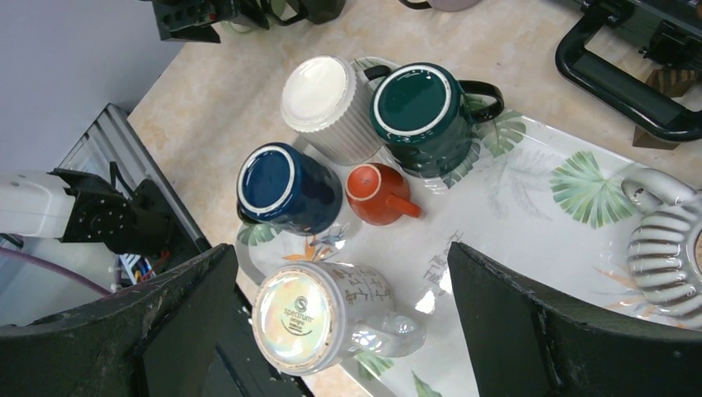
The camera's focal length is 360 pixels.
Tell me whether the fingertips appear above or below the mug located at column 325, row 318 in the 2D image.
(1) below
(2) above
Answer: 2
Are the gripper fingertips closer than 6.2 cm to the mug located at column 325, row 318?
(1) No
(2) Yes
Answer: 1
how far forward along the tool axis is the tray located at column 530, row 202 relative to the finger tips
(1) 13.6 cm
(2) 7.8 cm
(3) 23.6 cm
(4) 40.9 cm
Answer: 1
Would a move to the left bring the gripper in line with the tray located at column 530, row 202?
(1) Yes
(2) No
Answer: 2
